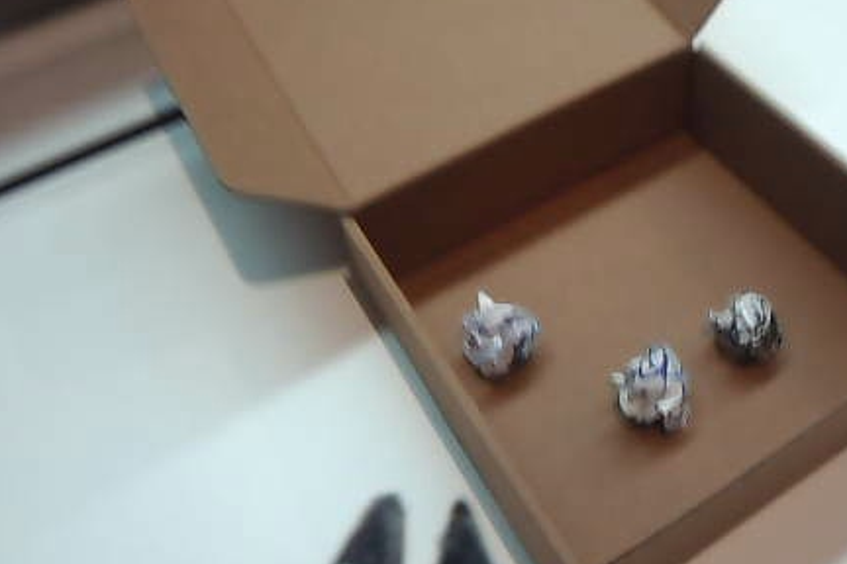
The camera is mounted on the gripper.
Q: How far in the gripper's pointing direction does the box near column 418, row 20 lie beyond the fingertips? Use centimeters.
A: 37 cm.
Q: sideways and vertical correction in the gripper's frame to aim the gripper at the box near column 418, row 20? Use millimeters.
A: Left by 42 mm, down by 71 mm.
